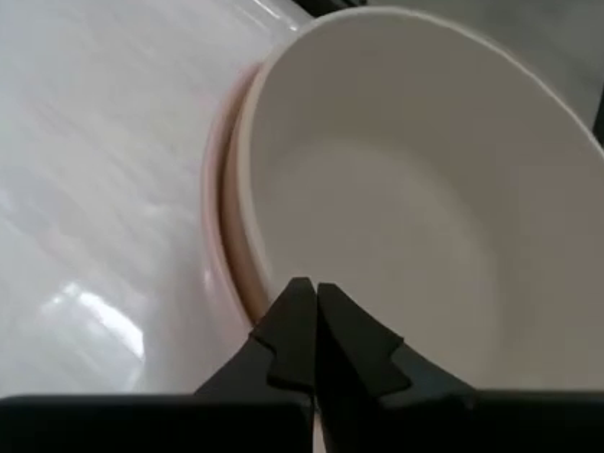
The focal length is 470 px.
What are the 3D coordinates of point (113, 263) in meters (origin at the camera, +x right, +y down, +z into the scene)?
(-0.090, 0.017, 0.215)

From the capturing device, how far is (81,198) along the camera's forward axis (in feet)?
0.734

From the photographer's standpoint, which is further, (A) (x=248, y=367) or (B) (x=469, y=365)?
(B) (x=469, y=365)

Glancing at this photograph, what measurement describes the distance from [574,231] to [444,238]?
0.049 metres

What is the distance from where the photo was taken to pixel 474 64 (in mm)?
191

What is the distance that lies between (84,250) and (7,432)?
7.76 inches

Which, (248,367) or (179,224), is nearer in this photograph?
(248,367)

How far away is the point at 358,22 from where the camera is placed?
0.555 ft

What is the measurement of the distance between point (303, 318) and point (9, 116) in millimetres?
224

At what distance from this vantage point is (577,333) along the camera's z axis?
0.184m

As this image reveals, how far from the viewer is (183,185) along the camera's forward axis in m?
0.249

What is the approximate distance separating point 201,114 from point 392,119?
0.122m

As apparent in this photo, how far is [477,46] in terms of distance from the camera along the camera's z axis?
18.7cm

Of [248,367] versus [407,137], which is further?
[407,137]

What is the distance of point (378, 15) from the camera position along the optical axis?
17.1 centimetres

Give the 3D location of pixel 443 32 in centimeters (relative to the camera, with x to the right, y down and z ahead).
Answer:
(5.4, -7.5, 18.3)

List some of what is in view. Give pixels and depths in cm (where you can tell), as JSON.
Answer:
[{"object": "pinkish bowl", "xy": [216, 170]}, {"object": "beige bowl", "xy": [437, 205], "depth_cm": 21.5}]

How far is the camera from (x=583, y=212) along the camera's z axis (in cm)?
19.5
